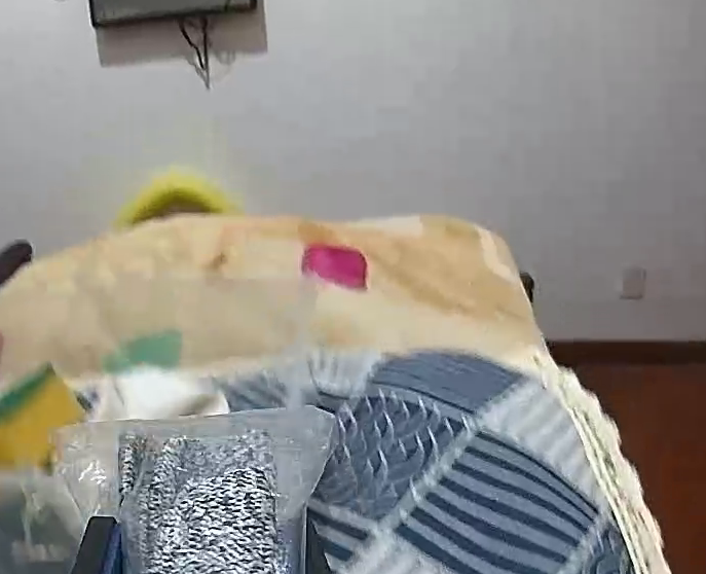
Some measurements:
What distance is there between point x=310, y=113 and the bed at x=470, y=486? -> 140.9 centimeters
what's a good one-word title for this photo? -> bedding
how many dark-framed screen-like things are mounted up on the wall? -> just one
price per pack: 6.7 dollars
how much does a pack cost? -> 6.7 dollars
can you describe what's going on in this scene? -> a clear plastic bag with something speckled black and white inside is up close, above a surface covered in blue patterned fabric and a tan blanket. a yellow and green item sits off to the left. behind it all is a plain pale wall with a dark-framed panel and hanging cables, plus some reddish-brown floor on the right.
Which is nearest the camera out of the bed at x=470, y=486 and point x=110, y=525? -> point x=110, y=525
